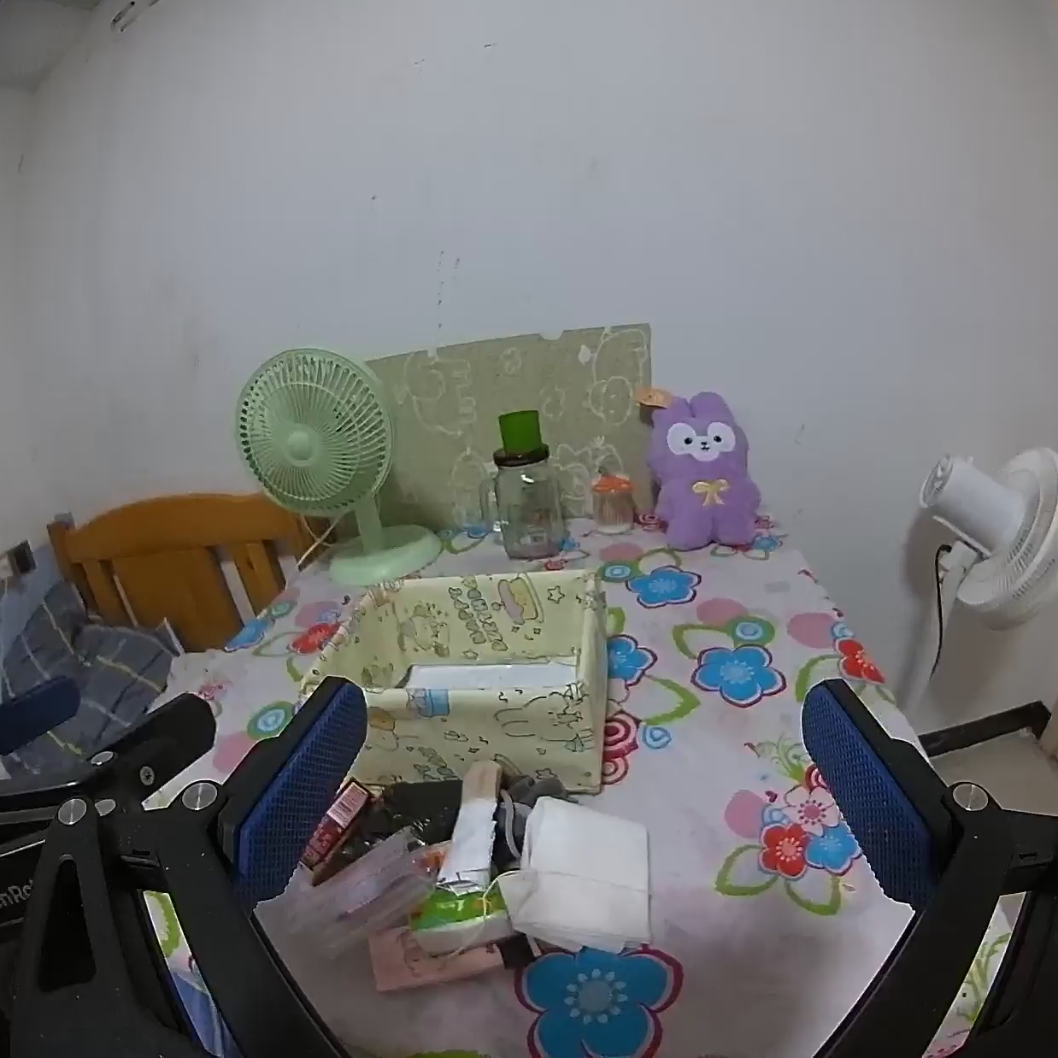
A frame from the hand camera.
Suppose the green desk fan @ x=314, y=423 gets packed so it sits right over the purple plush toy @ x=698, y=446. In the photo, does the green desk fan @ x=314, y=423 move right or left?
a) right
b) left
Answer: a
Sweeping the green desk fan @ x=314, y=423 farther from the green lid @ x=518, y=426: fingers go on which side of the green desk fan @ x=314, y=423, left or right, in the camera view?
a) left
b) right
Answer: b
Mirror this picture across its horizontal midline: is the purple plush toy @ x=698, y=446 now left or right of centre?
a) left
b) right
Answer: b
